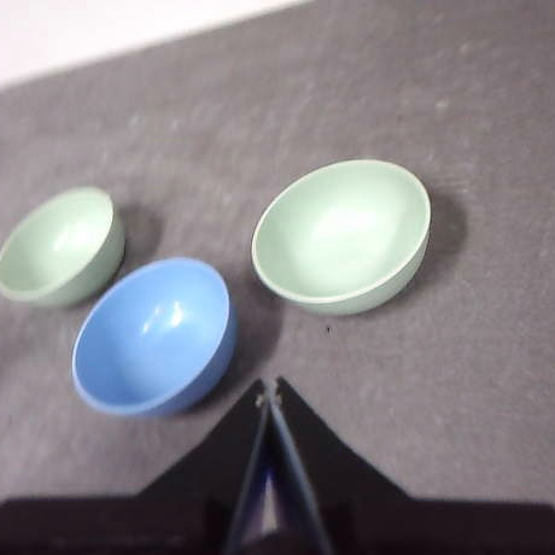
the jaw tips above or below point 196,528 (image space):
above
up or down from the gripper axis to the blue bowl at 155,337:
down
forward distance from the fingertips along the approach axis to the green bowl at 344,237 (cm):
32.6
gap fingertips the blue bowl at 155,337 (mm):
353
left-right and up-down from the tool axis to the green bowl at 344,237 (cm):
6.3 right / 5.3 down
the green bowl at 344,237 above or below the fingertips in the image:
above
